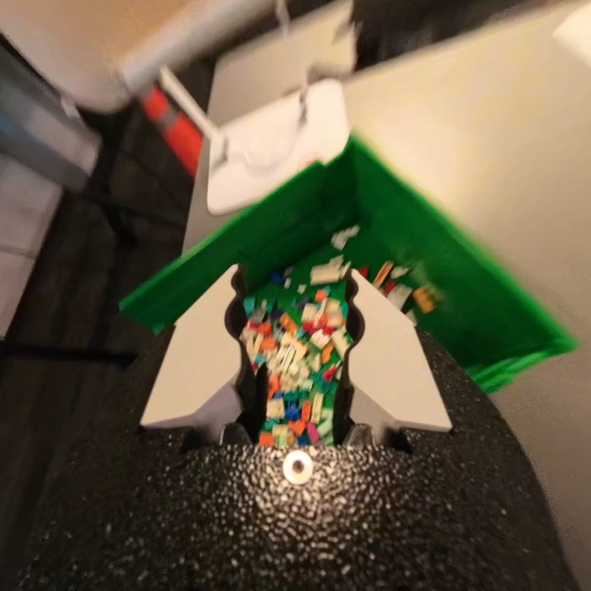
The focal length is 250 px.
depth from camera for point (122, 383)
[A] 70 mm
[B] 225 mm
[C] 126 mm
A

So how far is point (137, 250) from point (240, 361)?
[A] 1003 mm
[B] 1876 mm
B

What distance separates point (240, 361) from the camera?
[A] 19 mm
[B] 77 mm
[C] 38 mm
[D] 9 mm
B

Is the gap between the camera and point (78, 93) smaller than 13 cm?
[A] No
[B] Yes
A

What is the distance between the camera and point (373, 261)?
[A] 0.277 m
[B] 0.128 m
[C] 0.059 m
A

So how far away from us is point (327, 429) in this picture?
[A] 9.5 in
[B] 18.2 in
A

